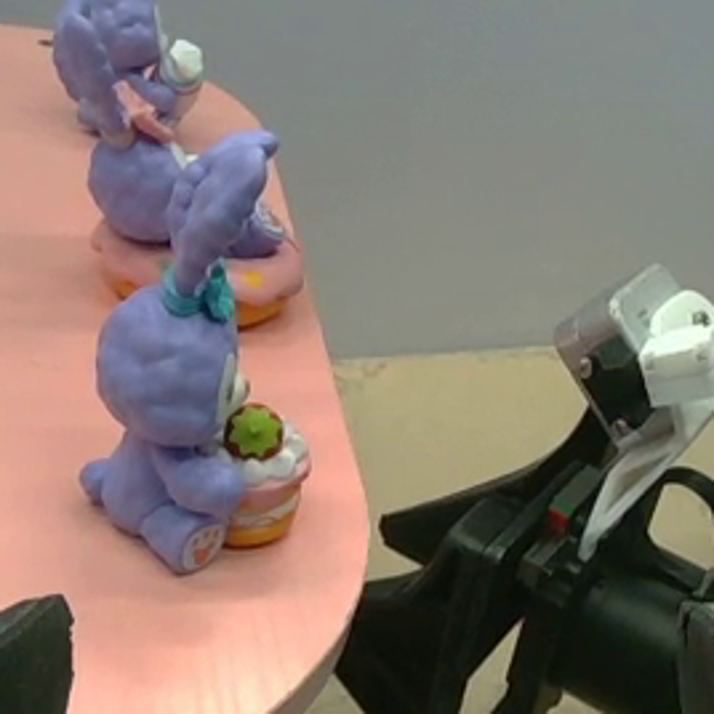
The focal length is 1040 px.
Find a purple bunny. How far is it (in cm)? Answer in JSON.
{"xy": [171, 488], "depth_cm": 21.3}
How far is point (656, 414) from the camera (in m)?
0.285
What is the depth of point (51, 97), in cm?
40.4
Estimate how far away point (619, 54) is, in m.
0.867
